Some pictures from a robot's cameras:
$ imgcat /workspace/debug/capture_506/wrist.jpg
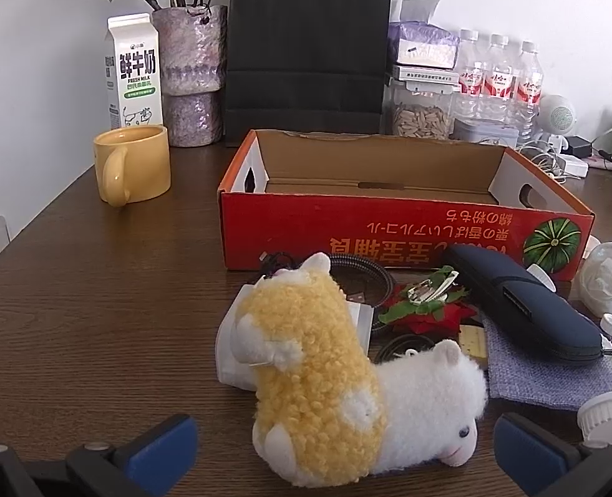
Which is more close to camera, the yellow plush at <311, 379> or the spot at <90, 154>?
yellow plush at <311, 379>
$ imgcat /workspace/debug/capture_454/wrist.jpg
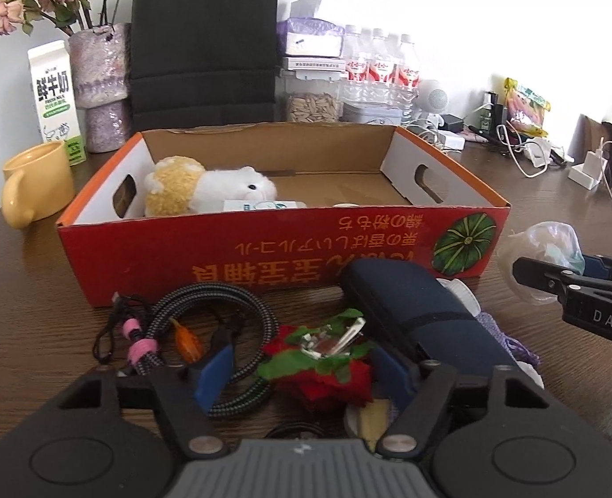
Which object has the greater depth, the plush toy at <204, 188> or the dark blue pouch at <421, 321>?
plush toy
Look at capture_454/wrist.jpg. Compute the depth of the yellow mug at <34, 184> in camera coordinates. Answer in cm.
28.7
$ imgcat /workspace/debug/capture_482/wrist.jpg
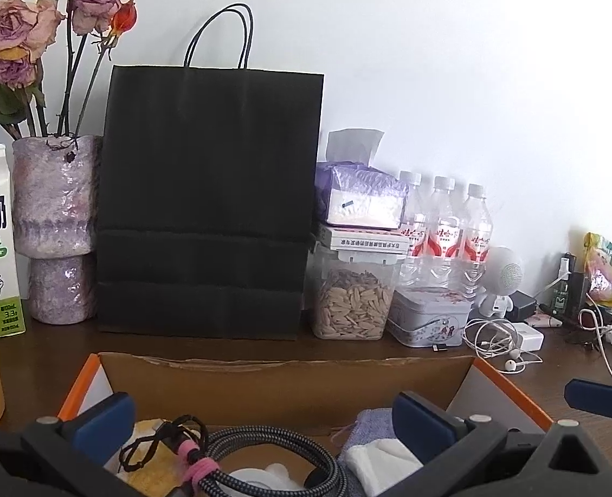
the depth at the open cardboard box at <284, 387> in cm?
30.3
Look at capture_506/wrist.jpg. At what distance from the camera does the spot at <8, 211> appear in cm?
91.4
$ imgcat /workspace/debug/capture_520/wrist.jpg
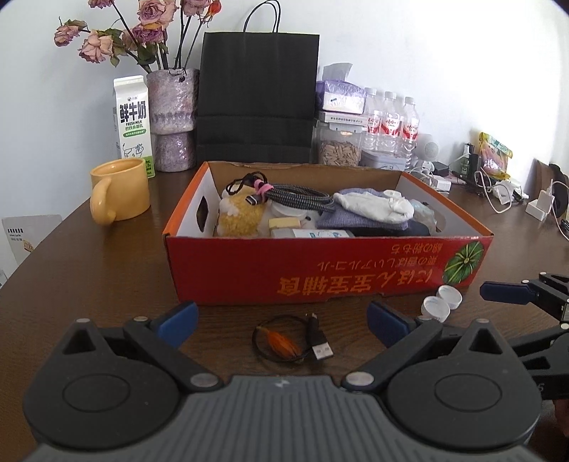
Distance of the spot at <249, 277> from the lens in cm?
20.8
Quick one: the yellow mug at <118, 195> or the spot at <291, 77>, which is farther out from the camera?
spot at <291, 77>
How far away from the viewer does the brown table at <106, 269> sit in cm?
25.2
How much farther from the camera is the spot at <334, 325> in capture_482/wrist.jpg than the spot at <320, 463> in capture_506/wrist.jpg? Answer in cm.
33.1
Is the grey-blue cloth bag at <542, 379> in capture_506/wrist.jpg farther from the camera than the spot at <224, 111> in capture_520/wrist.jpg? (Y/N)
N
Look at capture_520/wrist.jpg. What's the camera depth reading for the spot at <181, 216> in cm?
22.5
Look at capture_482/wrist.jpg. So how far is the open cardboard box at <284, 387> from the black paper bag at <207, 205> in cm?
24.1
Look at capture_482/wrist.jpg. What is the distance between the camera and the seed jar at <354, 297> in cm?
50.7
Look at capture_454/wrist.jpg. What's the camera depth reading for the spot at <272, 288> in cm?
22.6
